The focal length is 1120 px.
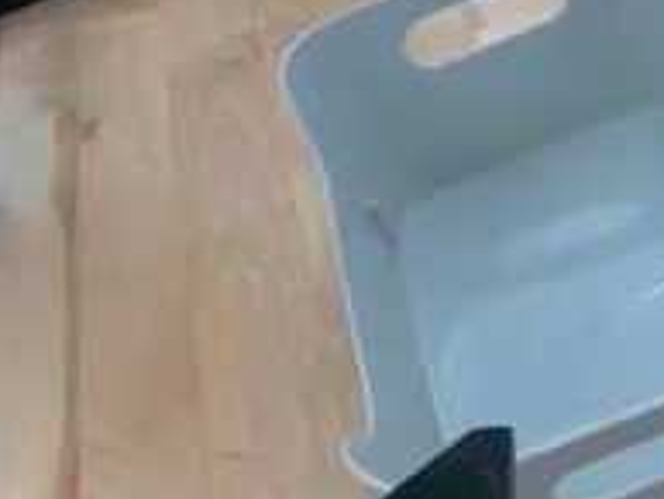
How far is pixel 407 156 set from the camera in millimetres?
402

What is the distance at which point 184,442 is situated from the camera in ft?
1.267

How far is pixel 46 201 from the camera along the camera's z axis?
1.719ft

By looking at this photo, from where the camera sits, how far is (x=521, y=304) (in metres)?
0.362

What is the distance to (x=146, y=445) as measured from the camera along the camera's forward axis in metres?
0.393

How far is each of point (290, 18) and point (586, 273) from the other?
0.813 feet

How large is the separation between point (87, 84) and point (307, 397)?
27.0cm

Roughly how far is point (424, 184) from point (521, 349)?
8.6cm

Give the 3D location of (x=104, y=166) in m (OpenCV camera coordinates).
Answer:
(-0.097, -0.036, 0.525)

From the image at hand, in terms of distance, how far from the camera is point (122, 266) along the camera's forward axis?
0.469 meters

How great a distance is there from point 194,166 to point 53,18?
0.658 ft

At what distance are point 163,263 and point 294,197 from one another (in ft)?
0.186

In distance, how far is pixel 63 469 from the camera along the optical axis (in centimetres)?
40.1

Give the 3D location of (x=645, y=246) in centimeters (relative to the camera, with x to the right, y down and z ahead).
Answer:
(10.3, -0.1, 35.6)

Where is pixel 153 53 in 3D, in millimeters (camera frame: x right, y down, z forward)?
(-84, -96, 580)

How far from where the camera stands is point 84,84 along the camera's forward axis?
588 millimetres

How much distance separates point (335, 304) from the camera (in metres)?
0.402
